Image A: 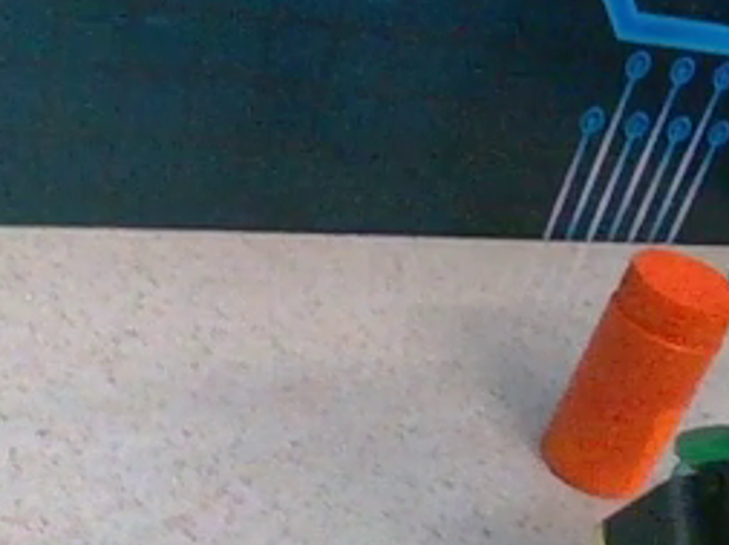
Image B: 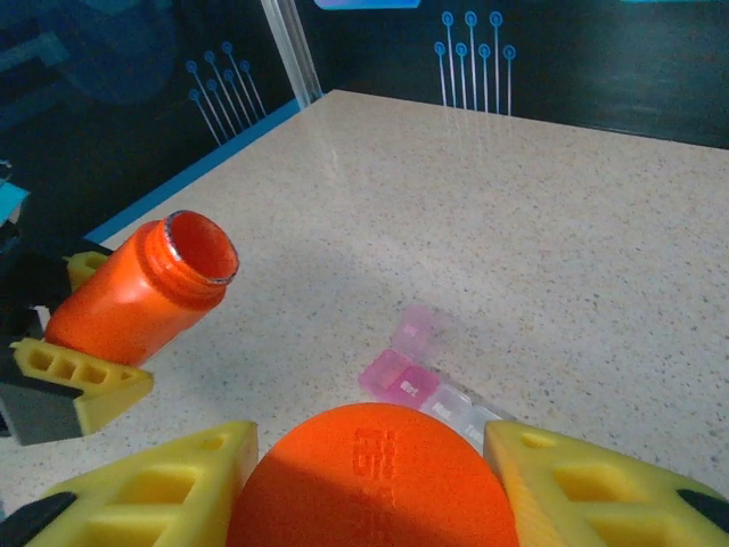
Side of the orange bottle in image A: right.
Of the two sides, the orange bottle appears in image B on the left.
